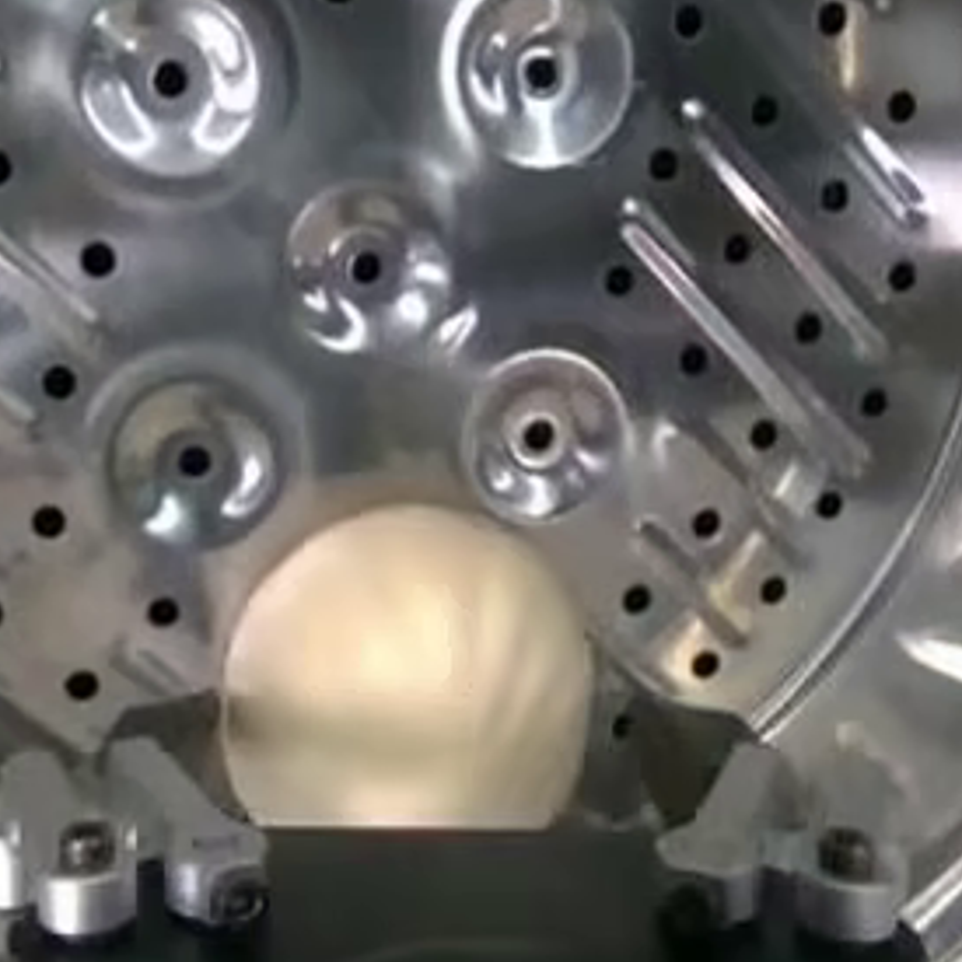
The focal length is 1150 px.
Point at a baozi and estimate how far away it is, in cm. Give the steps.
Location: (400, 676)
Edges: (226, 664), (594, 670)
Span in the image = √((594 − 226)² + (670 − 664)²) = 368 px
True span ≈ 7.7 cm
Depth = focal length × true span ÷ span in the image = 1150 × 7.7 ÷ 368 = 24.1 cm
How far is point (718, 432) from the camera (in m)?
0.24
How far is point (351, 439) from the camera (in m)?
0.23
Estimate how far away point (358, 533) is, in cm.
21.8
